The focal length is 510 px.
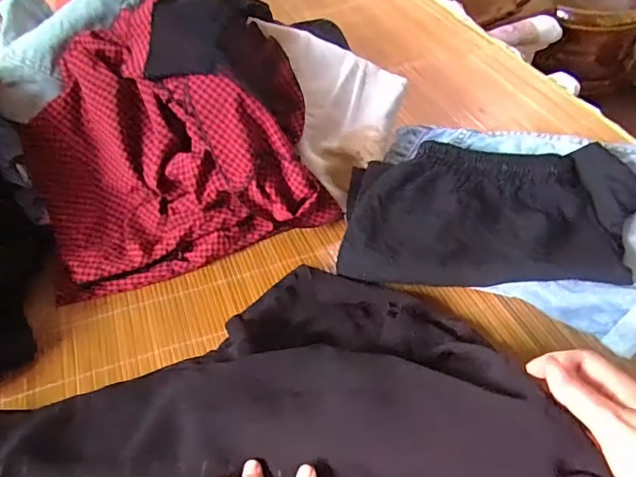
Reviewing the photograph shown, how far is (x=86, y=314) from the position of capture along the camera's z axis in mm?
526

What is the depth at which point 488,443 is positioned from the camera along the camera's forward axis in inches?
13.75

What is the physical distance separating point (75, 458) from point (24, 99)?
381mm

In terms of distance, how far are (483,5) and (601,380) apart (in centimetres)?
113.1

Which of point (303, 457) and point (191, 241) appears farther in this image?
point (191, 241)

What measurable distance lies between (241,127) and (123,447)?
0.980 feet

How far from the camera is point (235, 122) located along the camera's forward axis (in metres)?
0.492

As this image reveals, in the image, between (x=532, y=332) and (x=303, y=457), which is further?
(x=532, y=332)

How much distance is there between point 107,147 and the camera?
0.555 metres

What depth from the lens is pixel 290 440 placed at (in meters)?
0.397

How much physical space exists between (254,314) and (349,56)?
31.2 centimetres

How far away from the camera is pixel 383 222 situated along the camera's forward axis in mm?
521

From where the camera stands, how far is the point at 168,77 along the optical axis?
50.4cm

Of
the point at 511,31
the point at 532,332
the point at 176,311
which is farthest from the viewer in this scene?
the point at 511,31

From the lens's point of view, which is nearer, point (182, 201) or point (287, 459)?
point (287, 459)

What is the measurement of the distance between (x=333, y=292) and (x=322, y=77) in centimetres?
24.2

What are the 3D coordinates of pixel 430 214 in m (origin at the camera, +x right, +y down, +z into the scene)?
(0.115, -0.024, 0.522)

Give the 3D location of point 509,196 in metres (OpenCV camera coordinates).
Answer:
(0.199, -0.043, 0.529)

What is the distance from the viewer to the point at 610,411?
30.3 cm

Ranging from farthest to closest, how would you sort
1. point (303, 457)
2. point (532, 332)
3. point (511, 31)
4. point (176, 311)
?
point (511, 31) → point (176, 311) → point (532, 332) → point (303, 457)

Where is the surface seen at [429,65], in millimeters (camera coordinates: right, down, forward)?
(174, -270, 799)

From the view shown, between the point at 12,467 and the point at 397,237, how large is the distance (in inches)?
15.07

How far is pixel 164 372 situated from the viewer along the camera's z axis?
1.531 ft
